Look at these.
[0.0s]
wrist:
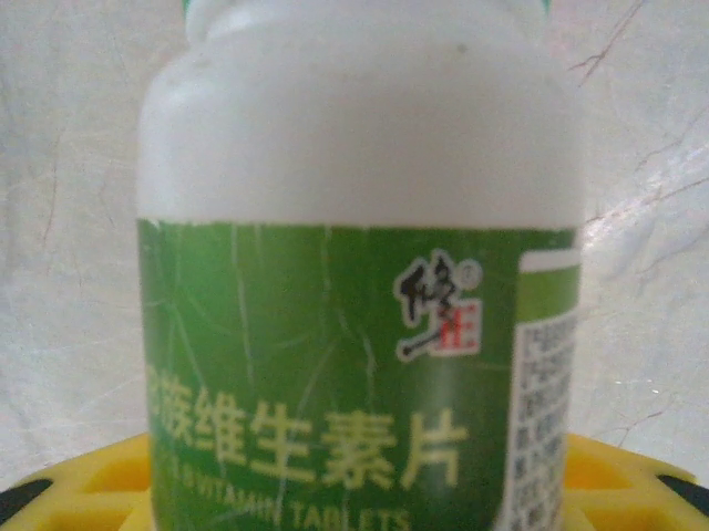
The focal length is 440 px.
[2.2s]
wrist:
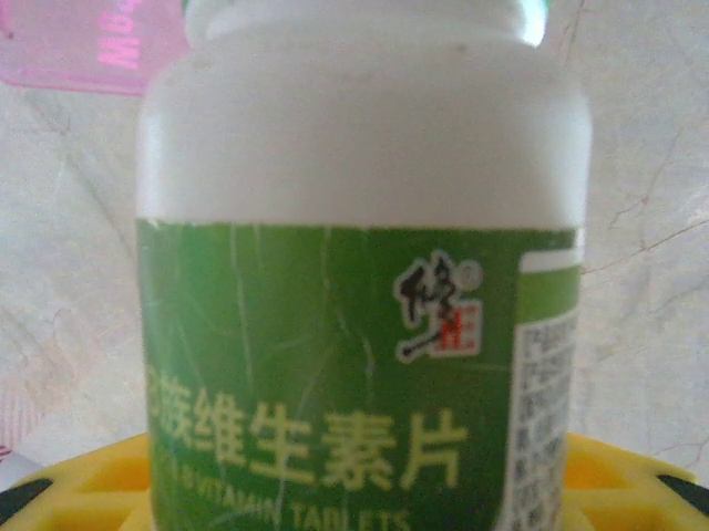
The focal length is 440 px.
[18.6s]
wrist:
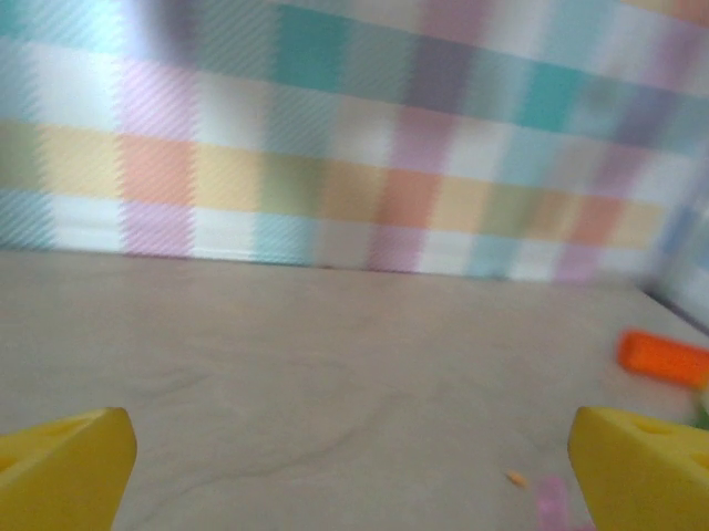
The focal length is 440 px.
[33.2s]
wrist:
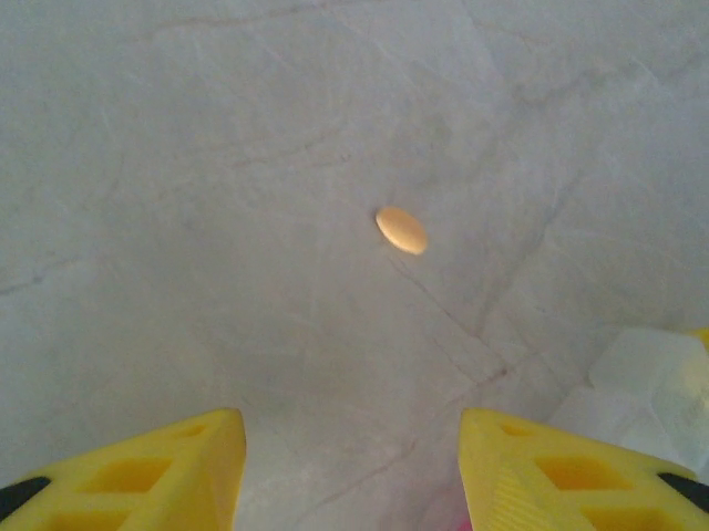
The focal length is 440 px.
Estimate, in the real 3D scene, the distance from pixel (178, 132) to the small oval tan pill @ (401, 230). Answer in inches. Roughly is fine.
Pixel (178, 132) and the small oval tan pill @ (401, 230) sit about 2 inches from each other.
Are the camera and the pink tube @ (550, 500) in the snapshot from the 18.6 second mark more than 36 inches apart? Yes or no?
no
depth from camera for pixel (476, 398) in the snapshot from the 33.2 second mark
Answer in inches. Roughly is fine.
The depth at pixel (476, 398) in the snapshot from the 33.2 second mark is 5 inches.
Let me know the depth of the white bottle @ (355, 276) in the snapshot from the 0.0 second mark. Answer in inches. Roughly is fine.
The distance from the camera to the white bottle @ (355, 276) in the snapshot from the 0.0 second mark comes out to 2 inches.
